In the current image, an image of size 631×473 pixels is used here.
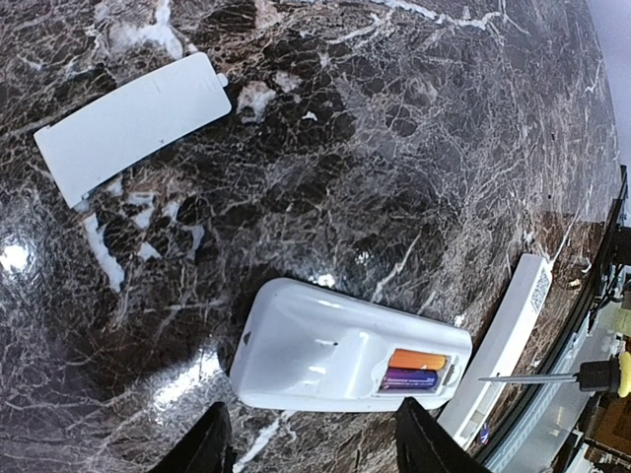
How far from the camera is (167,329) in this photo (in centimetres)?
10.7

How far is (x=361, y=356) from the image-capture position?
0.402ft

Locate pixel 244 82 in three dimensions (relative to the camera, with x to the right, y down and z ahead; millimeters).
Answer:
(-22, -54, 108)

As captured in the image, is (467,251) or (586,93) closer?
(467,251)

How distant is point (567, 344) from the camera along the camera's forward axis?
33.4 cm

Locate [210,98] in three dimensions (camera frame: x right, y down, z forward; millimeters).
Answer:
(-31, -45, 100)

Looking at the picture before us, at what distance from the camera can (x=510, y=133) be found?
0.194 metres

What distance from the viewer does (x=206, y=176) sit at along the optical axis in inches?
4.23

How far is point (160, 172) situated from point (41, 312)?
2.44 inches

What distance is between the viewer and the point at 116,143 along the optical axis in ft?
0.291

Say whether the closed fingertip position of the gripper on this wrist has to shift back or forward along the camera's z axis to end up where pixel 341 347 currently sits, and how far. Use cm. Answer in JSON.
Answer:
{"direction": "forward", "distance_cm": 2.6}

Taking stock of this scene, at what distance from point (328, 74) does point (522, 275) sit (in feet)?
0.618

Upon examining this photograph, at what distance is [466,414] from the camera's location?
0.588 feet

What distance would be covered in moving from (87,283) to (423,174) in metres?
0.148

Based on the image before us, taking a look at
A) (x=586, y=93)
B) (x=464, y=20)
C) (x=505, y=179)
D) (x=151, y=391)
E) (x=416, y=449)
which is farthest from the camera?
(x=586, y=93)

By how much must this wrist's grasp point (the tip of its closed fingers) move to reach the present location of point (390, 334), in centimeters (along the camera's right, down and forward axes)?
(3.1, -1.5, 3.7)

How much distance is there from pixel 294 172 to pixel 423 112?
0.077 meters

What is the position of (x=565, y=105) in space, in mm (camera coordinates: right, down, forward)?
(255, -130, 249)

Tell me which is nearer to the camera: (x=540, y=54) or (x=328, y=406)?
(x=328, y=406)

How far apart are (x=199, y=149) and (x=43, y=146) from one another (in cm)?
5.2

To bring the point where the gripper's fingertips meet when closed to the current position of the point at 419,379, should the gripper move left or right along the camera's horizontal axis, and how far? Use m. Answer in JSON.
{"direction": "right", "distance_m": 0.051}

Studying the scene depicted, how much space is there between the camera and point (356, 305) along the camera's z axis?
123 mm

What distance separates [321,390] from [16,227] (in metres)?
0.120

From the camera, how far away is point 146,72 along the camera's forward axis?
3.62 inches

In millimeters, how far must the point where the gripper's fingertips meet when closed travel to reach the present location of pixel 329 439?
77

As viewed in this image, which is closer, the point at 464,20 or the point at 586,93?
the point at 464,20

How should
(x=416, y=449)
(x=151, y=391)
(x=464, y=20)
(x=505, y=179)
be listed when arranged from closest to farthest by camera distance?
(x=416, y=449)
(x=151, y=391)
(x=464, y=20)
(x=505, y=179)
